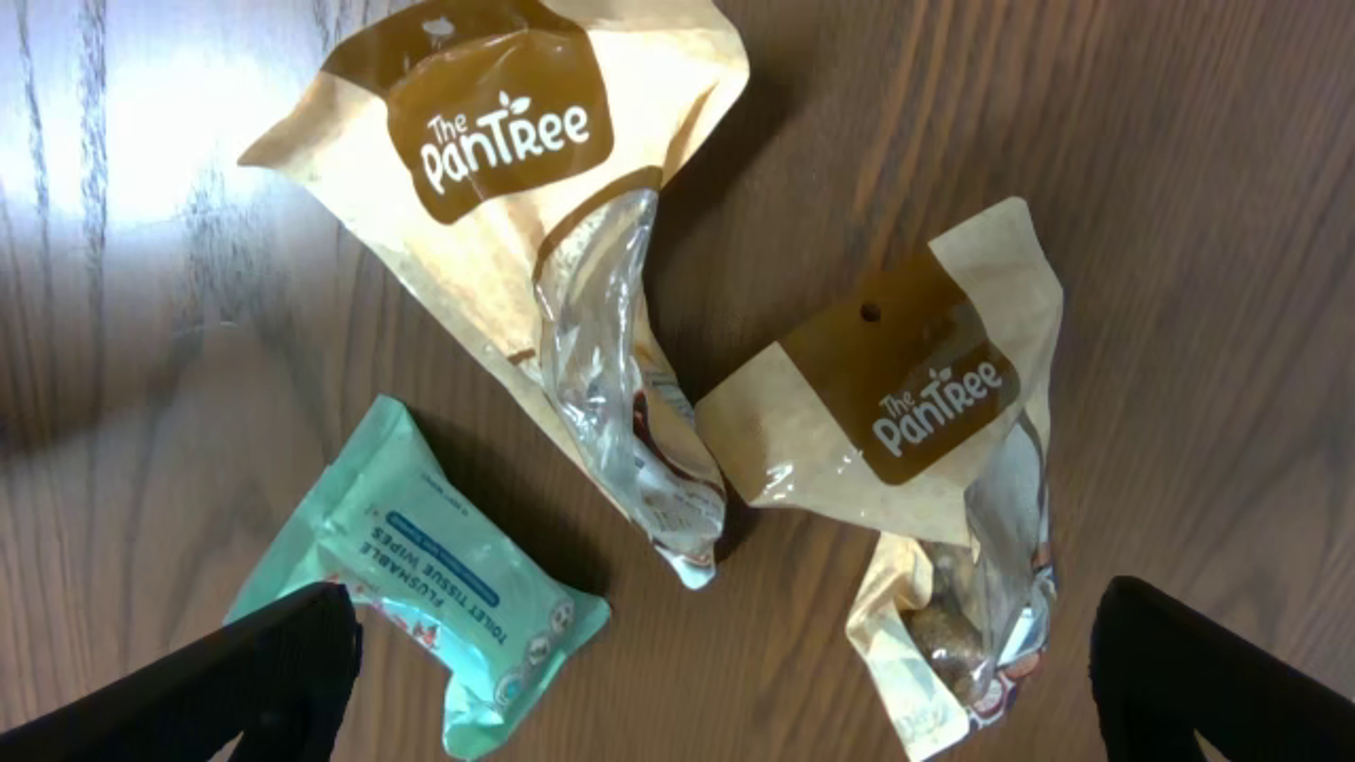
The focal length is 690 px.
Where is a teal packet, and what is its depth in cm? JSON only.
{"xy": [384, 532], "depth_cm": 22.5}
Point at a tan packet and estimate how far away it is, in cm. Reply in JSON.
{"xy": [488, 136], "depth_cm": 19.2}
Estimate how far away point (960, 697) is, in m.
0.253
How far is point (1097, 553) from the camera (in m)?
0.323
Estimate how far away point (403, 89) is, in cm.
19.7
